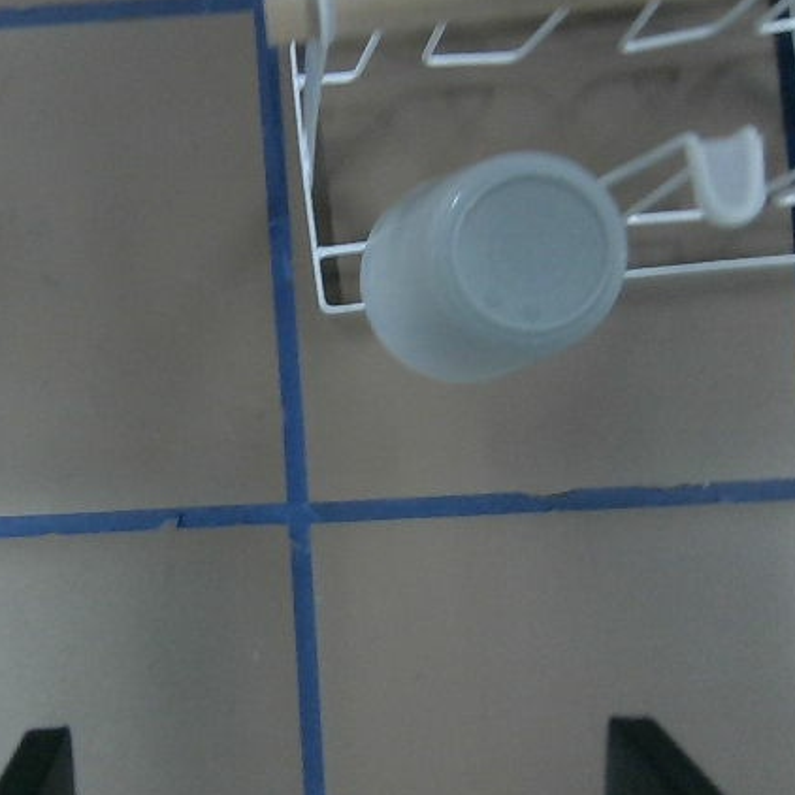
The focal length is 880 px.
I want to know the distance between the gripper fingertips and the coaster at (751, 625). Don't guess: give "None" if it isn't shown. None
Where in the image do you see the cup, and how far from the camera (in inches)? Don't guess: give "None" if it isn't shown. (500, 264), 9.9 in
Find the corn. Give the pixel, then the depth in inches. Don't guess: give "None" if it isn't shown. None
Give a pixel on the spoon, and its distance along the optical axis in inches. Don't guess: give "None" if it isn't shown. None
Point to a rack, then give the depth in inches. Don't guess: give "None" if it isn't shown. (313, 200), 15.9 in
